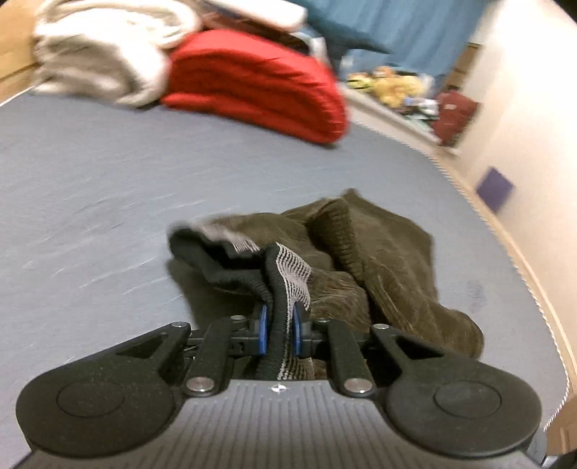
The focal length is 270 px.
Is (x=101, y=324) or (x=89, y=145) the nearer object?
(x=101, y=324)

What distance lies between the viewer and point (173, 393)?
0.06 m

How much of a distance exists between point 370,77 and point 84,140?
1.65 meters

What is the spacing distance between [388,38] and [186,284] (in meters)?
2.13

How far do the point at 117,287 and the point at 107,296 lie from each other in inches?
0.71

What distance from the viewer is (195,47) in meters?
0.56

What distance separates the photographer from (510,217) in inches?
47.61

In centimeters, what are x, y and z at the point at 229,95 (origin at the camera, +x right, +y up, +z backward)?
(-14.8, 43.4, -70.5)

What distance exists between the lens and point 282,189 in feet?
1.82

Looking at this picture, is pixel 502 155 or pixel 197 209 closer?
pixel 197 209

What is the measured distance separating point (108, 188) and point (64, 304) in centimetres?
22.7

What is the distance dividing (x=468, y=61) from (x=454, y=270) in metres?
2.05

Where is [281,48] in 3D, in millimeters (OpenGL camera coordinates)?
(2, 574, -649)

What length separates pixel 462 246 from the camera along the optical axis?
2.312 ft

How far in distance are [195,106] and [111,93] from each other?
0.887 ft

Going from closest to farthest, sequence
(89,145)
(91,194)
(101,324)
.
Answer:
1. (101,324)
2. (91,194)
3. (89,145)

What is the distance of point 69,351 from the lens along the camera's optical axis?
0.662 ft

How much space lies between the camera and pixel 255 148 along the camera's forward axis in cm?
66.2

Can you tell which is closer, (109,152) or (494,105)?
(109,152)

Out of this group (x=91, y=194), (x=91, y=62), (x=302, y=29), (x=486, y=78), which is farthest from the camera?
(x=486, y=78)

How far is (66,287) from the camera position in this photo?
0.25m

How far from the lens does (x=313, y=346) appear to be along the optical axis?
0.10 m

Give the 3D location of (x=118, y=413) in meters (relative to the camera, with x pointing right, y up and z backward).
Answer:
(-0.037, -0.038, -0.044)
